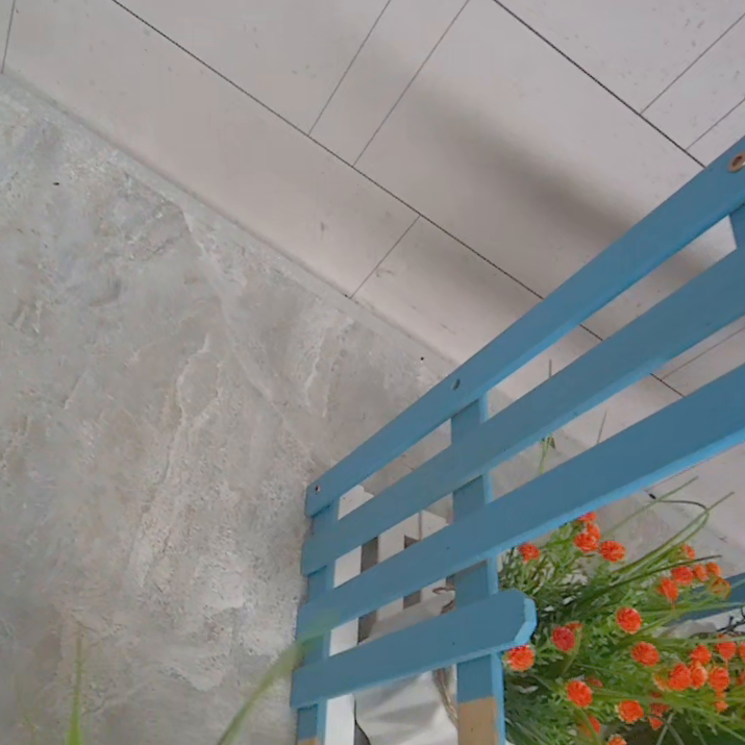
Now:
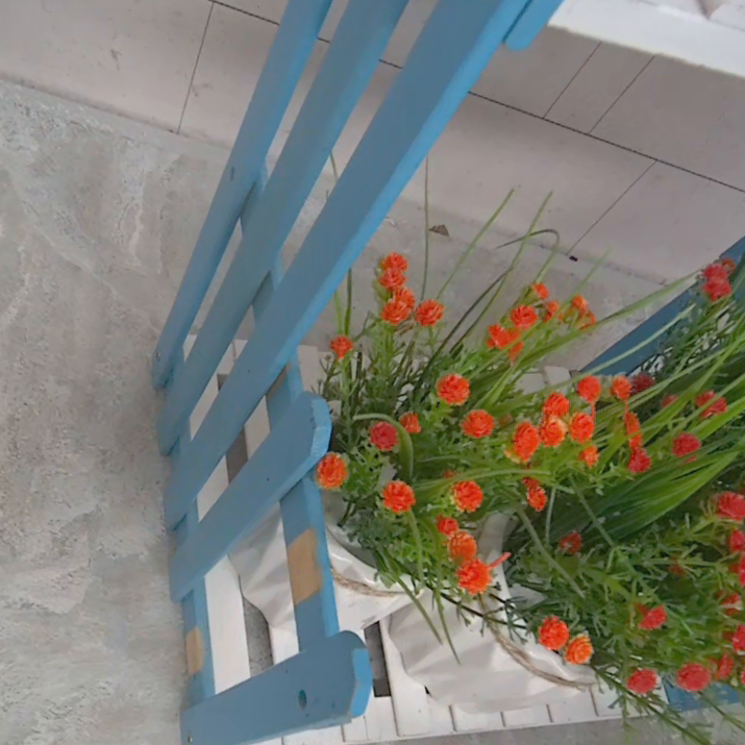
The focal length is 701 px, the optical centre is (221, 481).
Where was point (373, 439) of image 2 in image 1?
[554, 638]
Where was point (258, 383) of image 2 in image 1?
[453, 562]
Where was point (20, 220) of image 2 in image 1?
[222, 340]
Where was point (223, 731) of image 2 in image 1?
out of view
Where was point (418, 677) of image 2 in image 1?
out of view
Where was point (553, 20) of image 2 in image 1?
out of view
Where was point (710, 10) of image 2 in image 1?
out of view
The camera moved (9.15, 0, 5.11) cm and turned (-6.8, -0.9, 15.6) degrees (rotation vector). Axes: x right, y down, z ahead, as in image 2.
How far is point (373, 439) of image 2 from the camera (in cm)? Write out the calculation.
In image 1: (554, 638)
Lens distortion: small, but non-square pixels can throw off triangulation
Depth by eye ≈ 22.0 cm
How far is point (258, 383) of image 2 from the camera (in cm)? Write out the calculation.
In image 1: (453, 562)
Lens distortion: small
With the camera's turn undone = (453, 562) rotated by (6.8, 0.9, -15.6) degrees = (467, 413)
Disparity in x = 467 - 258 = 209 px
Pixels from centre = 467 - 221 = 246 px
Depth = (focal length · move right - pixels from centre · move ahead) / disparity = (701 · 9.15 - 246 · 5.11) / 209 = (6414.15 - 1257.06) / 209 = 5157.09 / 209 = 24.7 cm
